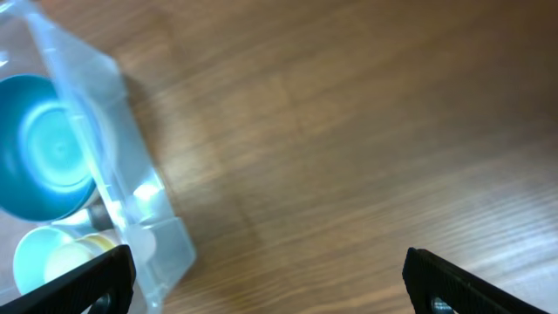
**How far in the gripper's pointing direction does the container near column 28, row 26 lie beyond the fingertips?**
About 29.4 cm.

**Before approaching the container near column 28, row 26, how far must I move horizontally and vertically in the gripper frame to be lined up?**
Shift 29.7 cm to the left and 7.3 cm up.

